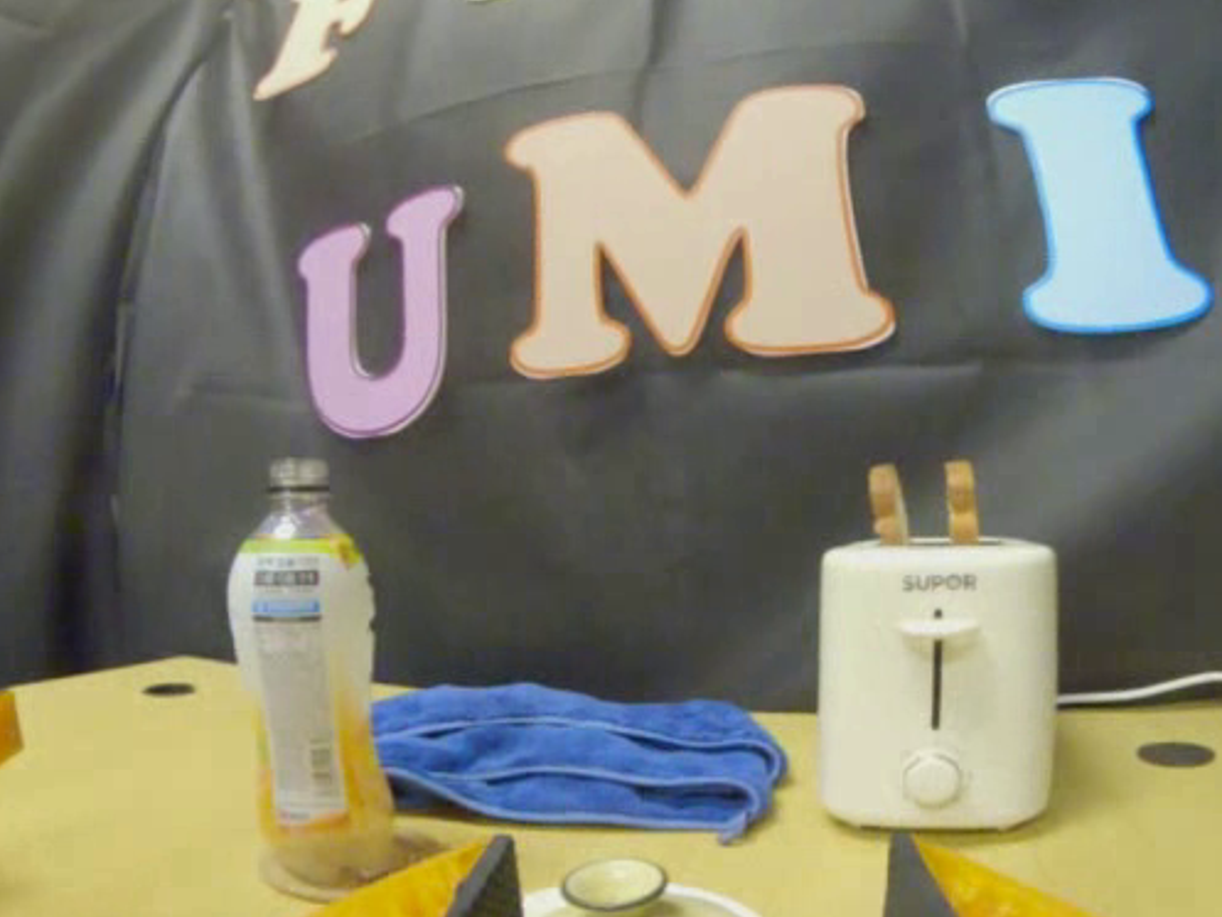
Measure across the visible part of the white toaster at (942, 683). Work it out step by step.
True size ≈ 13.7 cm
Endpoints: (819, 683), (1056, 683)
Apparent size = 1056 - 819 = 237 px
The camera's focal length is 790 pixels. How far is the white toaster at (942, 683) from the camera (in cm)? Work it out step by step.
Depth = focal length * true size / apparent size = 790 * 13.7 / 237 = 45.7 cm
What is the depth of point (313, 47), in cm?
89.0
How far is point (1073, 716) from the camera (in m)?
0.66
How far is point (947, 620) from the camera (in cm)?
42.0
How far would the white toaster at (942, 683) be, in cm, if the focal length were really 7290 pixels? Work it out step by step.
Depth = focal length * true size / apparent size = 7290 * 13.7 / 237 = 421.4 cm
